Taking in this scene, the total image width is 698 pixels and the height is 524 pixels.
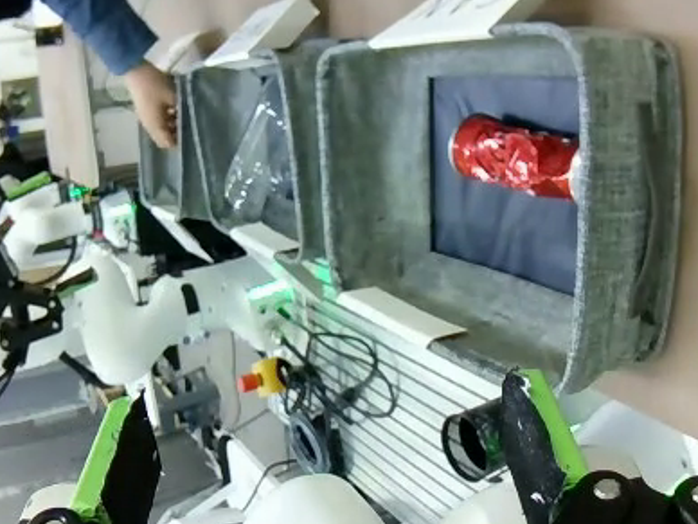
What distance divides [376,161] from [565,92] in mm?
204

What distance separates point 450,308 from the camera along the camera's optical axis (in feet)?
1.825

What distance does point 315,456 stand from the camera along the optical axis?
1.235 m

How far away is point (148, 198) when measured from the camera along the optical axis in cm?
115.5

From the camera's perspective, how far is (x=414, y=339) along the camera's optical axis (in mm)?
492

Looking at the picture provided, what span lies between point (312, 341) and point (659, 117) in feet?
2.940

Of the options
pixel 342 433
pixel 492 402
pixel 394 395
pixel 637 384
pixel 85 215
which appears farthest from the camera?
pixel 85 215

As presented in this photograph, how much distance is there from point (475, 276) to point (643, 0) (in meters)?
0.270

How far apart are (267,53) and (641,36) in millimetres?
369

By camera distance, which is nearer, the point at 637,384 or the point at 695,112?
the point at 695,112

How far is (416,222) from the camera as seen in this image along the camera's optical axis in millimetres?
611

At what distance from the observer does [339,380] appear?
1.147 m

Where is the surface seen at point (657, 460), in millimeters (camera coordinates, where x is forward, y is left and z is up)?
(558, -294, -187)

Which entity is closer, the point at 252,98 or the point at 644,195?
the point at 644,195

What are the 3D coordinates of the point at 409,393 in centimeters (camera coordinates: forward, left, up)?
(97.9, -9.2, -19.8)

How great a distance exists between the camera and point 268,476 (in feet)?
4.075

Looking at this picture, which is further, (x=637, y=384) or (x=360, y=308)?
(x=360, y=308)

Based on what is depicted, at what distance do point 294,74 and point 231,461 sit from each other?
3.410 feet

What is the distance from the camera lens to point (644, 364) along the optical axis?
0.442 metres

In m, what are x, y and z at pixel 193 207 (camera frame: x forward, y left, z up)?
(0.927, 0.224, 0.078)

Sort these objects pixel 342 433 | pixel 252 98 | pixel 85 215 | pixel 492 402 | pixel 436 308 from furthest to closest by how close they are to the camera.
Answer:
pixel 85 215 > pixel 342 433 > pixel 252 98 > pixel 492 402 > pixel 436 308

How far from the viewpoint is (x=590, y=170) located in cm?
33.4

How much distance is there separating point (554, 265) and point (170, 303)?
2.696 feet
